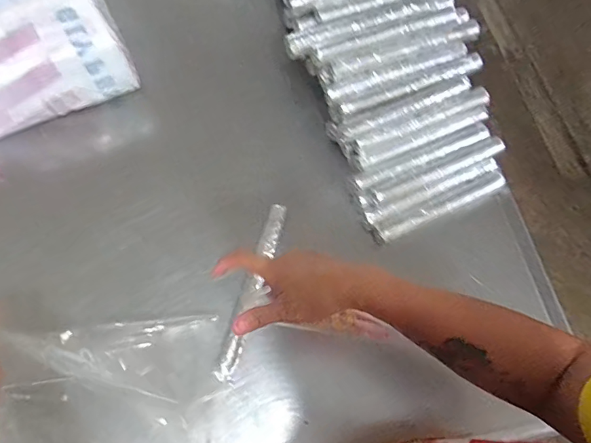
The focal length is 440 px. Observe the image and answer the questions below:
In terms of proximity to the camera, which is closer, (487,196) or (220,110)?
(487,196)

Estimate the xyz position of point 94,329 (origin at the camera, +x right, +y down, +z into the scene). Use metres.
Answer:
(-0.236, 0.127, 0.516)

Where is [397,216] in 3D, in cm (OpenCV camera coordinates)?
(14.2, -0.8, 61.4)

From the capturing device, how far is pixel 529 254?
63.4 centimetres

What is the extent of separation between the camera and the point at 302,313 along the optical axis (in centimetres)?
41.7

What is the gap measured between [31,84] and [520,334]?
67.7 cm

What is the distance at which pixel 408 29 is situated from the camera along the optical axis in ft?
2.009

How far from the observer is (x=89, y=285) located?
1.998 feet

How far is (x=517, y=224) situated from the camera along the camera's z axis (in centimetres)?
65.5

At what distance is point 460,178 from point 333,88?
0.758 ft

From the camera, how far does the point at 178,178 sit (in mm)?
692

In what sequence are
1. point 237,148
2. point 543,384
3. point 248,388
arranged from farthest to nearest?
point 237,148 → point 248,388 → point 543,384

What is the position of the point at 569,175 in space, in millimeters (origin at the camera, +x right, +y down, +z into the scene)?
(1091, -184, 1748)

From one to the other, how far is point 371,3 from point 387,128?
0.590ft

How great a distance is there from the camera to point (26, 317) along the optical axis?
21.83 inches

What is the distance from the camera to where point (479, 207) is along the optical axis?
2.107 feet

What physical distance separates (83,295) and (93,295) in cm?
1.3

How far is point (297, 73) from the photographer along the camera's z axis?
0.704 meters

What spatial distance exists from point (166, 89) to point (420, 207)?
1.525ft

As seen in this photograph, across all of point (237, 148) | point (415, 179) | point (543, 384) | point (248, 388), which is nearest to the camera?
point (543, 384)

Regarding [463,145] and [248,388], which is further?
[463,145]

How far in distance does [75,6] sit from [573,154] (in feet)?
5.665

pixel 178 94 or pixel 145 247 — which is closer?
pixel 145 247
